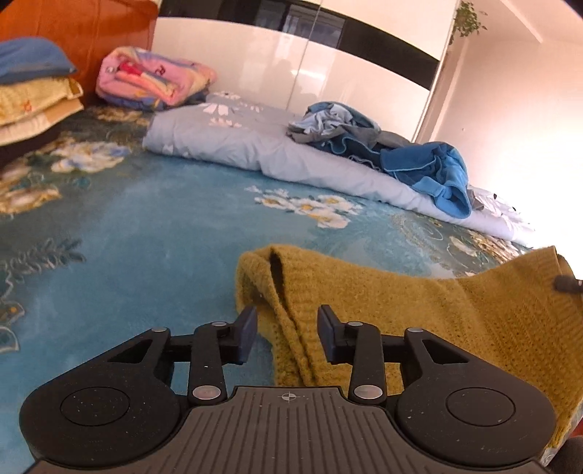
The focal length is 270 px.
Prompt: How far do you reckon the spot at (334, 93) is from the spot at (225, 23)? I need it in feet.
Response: 3.0 feet

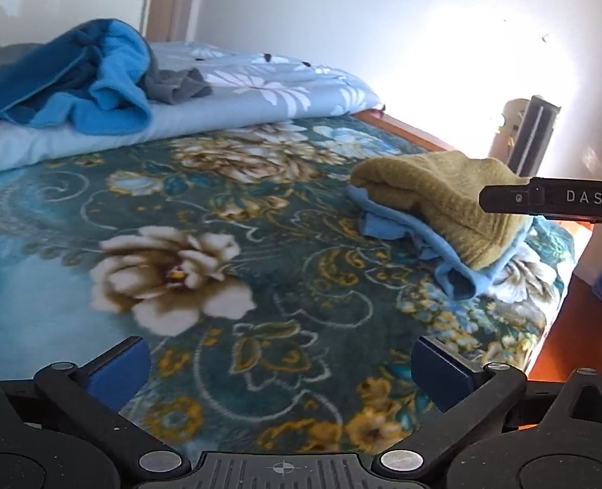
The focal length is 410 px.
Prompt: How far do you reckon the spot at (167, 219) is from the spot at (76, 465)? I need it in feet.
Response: 1.3 feet

